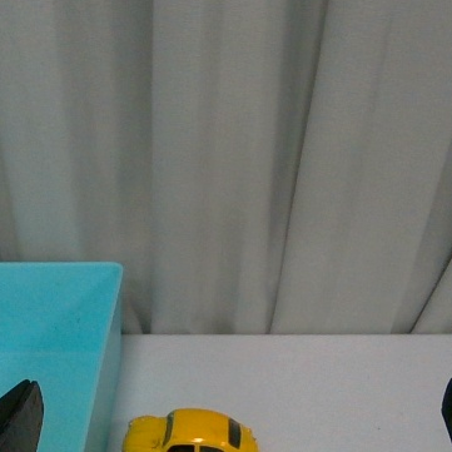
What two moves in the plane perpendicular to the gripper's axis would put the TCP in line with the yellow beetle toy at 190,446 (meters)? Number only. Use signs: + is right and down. (-0.01, 0.22)
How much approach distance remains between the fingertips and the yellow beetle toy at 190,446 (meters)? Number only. 0.18
